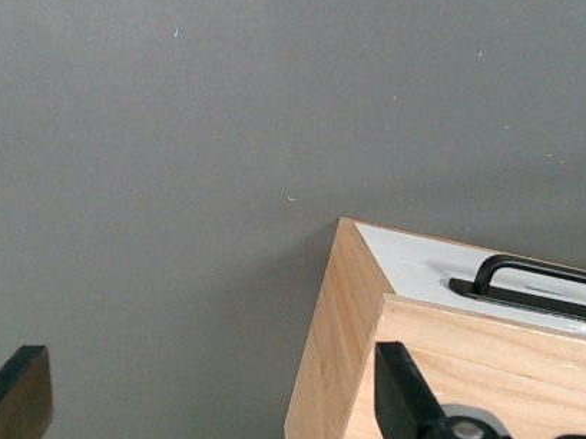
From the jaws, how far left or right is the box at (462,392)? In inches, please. 6.3 in to the right
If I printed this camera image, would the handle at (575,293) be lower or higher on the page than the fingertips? higher
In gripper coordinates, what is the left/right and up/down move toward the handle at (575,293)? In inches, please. 11.8 in to the right; 3.0 in down
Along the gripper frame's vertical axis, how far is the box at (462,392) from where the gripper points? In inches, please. 4.5 in down
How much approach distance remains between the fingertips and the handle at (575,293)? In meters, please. 0.320 m
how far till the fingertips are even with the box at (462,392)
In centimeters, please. 21.8 cm
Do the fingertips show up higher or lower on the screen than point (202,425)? higher
